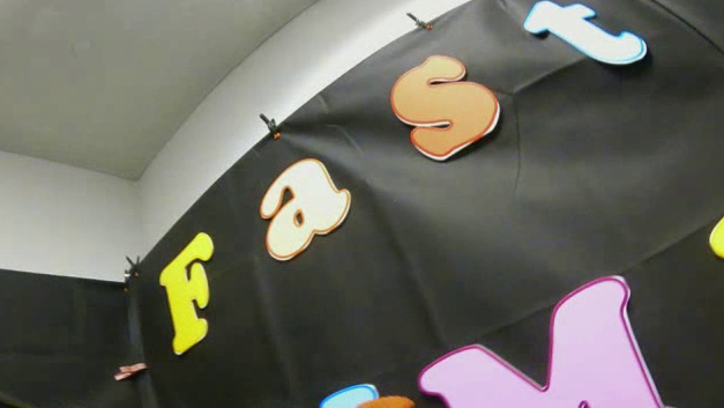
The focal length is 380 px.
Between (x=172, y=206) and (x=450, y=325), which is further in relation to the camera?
(x=172, y=206)

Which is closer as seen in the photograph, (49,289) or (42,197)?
(49,289)

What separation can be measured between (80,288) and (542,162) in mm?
1360

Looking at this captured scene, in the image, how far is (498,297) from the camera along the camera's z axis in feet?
1.613

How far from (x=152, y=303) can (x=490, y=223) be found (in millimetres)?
1000

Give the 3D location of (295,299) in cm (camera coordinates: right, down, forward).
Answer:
(-13.1, 21.1, 69.0)

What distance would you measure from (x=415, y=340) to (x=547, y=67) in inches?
24.66

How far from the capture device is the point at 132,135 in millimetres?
2171

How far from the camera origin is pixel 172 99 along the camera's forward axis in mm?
2152

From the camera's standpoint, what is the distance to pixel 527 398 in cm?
39.6

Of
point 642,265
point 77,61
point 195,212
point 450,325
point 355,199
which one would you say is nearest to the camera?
point 642,265

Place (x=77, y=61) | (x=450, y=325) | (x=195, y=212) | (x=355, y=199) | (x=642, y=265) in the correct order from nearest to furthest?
(x=642, y=265) < (x=450, y=325) < (x=355, y=199) < (x=195, y=212) < (x=77, y=61)

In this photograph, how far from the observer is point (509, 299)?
0.481 m

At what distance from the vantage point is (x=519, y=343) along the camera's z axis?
44.3 cm

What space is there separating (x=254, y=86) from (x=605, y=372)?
2.127 metres

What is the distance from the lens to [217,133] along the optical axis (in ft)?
6.423

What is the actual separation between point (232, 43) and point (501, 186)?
2.147 meters

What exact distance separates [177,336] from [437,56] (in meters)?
1.035

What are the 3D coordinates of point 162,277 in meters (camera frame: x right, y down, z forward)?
(-0.616, 0.233, 0.998)

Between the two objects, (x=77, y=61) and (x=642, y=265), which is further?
(x=77, y=61)

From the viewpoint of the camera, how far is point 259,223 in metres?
0.843

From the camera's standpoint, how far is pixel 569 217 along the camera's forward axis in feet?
1.601

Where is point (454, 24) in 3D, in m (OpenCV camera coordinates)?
(0.230, -0.517, 0.793)
